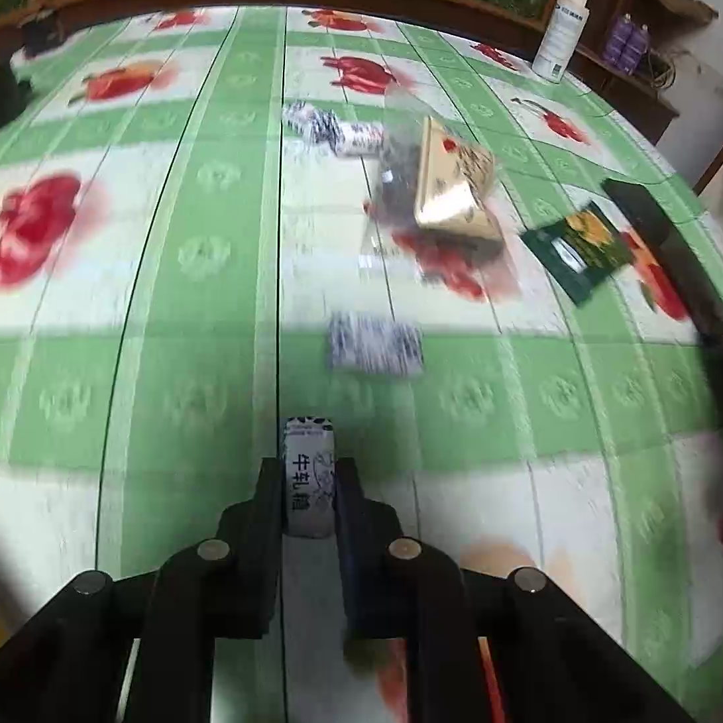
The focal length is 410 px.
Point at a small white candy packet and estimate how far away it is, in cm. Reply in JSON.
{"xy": [307, 482], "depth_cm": 11.5}
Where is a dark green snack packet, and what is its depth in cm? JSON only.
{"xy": [580, 244], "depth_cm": 19.2}
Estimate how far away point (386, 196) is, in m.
0.18
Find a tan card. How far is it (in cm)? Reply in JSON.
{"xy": [448, 184], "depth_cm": 15.7}
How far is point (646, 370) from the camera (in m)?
0.17
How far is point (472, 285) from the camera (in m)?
0.18
